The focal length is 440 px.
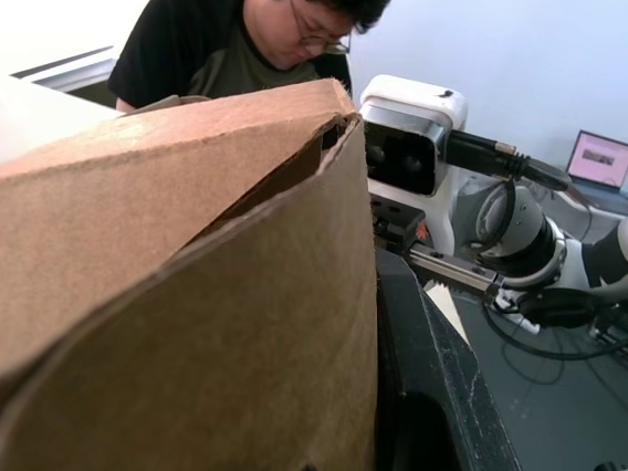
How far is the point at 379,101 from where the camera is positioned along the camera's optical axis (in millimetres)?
186

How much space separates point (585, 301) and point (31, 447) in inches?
15.66

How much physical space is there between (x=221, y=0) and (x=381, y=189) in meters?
0.802

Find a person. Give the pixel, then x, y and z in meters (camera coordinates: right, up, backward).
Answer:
(255, 27), at (-0.113, 0.405, -0.831)

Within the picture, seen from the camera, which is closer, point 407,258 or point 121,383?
point 121,383

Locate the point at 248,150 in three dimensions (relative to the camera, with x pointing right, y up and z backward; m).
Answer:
(-0.009, 0.012, -0.060)

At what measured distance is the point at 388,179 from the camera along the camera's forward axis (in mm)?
201

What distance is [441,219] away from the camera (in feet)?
0.699

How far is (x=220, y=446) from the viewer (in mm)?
48

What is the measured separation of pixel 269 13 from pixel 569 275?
27.50 inches

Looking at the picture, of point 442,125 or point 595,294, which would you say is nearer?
point 442,125

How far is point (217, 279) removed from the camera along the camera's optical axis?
49 millimetres

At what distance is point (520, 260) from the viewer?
1.094ft

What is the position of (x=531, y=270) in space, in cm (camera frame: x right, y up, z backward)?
(17.0, -2.7, -34.1)

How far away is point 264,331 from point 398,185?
0.158 metres

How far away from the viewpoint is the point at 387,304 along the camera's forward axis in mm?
72

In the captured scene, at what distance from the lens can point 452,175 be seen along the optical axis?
0.652 ft

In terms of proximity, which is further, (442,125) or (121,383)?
(442,125)
